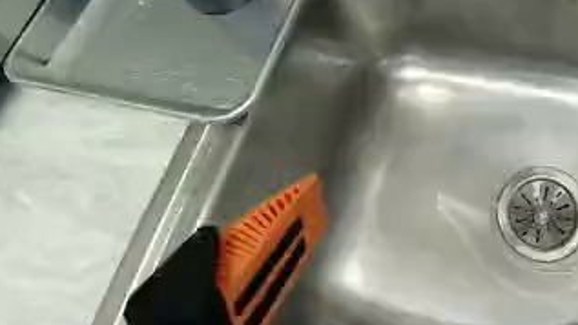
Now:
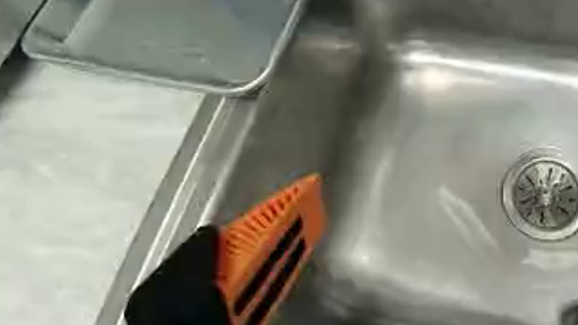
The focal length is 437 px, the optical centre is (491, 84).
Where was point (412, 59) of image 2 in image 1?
[406, 74]
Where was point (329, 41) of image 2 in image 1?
[320, 56]
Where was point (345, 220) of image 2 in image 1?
[337, 239]
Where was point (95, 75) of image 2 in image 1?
[79, 99]
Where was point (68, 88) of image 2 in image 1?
[50, 115]
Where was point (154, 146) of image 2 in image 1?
[137, 174]
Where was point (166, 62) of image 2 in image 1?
[151, 86]
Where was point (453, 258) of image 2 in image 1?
[447, 279]
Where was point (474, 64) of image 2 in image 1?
[470, 80]
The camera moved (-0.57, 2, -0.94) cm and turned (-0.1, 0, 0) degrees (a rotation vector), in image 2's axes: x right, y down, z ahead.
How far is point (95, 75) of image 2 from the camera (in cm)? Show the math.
Same point in image 1: (79, 99)
Lens distortion: too large to triangulate
Estimated depth ≈ 38.4 cm
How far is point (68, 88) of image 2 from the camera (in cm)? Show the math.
Same point in image 1: (50, 115)
Lens distortion: too large to triangulate
Estimated depth ≈ 37.9 cm
